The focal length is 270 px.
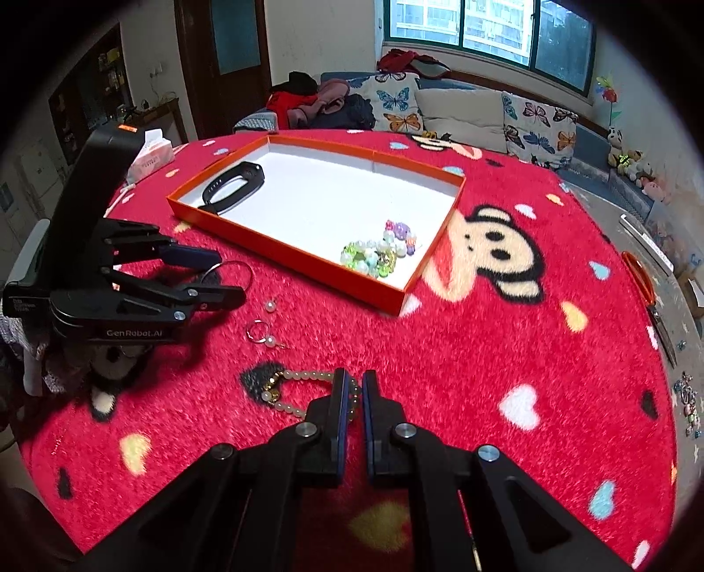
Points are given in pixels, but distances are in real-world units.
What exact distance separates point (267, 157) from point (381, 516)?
43.6 centimetres

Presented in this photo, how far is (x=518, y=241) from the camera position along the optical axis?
0.761ft

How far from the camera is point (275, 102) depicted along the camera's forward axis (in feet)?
3.712

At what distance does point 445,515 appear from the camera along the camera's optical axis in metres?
0.041

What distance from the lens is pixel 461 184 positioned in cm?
24.7

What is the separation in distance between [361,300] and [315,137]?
0.379m

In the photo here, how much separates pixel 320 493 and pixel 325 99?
168.1 cm

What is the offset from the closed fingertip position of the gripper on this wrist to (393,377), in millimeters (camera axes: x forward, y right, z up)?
(31, 24, -8)

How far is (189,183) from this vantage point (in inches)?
10.72

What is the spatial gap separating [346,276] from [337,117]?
1431 millimetres

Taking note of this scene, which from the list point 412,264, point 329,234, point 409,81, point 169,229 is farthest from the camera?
point 409,81

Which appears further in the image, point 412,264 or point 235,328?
point 412,264

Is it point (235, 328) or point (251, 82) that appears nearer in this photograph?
point (235, 328)

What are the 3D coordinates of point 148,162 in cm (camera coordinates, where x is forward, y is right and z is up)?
(37.7, -42.0, 29.0)

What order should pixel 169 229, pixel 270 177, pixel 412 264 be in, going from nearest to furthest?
pixel 412 264, pixel 169 229, pixel 270 177

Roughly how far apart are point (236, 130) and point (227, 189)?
3.848 feet

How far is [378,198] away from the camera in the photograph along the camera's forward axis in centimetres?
27.4

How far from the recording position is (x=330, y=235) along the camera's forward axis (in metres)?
0.239

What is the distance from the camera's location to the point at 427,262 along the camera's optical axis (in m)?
0.206

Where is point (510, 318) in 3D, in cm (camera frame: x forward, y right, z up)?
(18.1, 12.0, -1.1)

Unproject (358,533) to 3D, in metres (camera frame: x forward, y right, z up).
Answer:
(0.101, 0.003, -0.117)

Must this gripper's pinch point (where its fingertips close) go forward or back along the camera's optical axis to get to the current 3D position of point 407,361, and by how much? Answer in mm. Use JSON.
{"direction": "forward", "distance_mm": 37}

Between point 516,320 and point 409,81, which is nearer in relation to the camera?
point 516,320

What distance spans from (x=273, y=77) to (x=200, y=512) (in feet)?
7.654

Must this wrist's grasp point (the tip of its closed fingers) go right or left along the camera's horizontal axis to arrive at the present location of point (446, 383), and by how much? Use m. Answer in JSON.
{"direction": "right", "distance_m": 0.056}

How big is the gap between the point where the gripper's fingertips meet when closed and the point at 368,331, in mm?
56

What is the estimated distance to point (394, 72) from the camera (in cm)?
123.2
